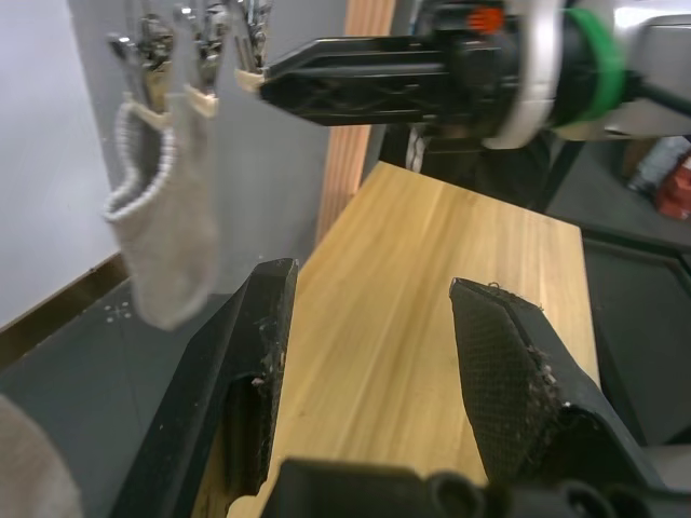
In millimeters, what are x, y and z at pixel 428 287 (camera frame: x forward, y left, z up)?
(419, -82, -26)

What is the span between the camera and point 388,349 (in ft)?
1.178

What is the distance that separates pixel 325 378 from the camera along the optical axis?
0.334m

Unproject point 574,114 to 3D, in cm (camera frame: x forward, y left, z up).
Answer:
(17.5, -9.6, 6.1)

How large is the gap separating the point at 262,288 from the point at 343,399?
26.3 cm

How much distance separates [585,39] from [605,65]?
13mm

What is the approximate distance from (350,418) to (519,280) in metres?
0.236

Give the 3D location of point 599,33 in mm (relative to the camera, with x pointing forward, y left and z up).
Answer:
(162, -99, 89)

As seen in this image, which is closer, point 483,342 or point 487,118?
point 483,342

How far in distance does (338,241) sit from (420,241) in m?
0.093

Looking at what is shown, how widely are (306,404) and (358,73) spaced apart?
0.801ft

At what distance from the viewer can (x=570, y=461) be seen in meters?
0.062

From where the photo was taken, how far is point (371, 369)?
0.343 meters

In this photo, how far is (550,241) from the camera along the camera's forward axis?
49.2 centimetres

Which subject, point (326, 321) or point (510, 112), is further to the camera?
point (326, 321)

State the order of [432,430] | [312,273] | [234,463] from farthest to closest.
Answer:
[312,273] → [432,430] → [234,463]

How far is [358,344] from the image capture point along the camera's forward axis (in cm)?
36.1

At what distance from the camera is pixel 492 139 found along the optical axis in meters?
0.181

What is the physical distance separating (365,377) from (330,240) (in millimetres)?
175

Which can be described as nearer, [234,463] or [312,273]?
[234,463]

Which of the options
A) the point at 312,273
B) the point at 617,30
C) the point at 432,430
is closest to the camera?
the point at 617,30

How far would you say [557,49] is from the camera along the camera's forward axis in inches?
6.23

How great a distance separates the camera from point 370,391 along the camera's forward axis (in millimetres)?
328
